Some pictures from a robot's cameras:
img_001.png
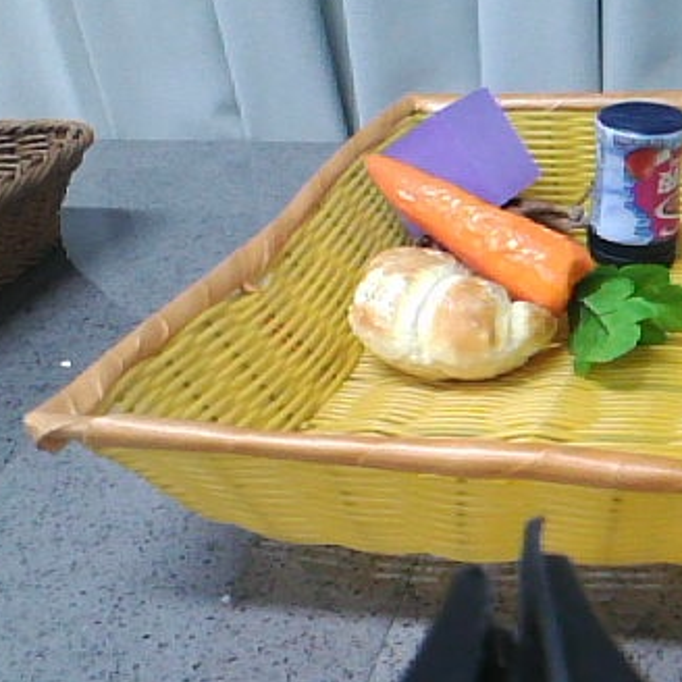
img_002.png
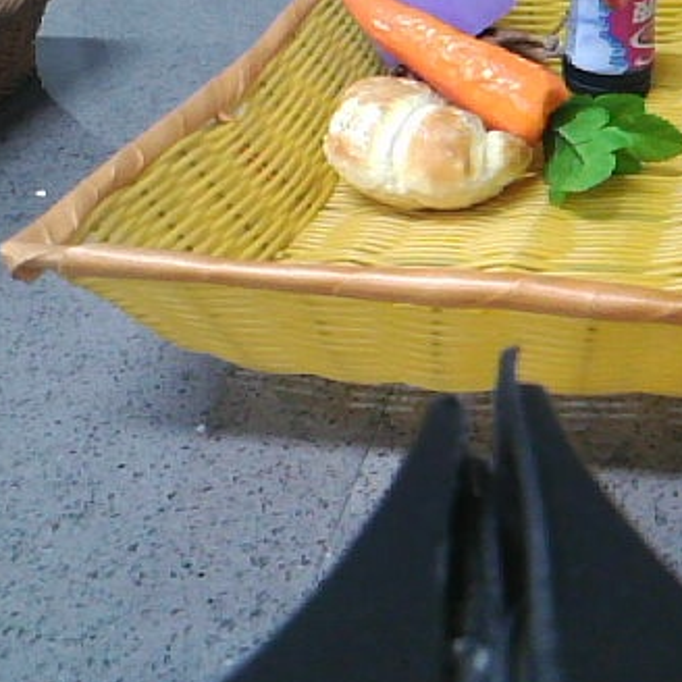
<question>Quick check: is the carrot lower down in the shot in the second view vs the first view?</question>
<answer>No</answer>
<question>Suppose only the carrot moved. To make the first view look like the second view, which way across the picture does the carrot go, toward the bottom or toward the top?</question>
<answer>Toward the top</answer>
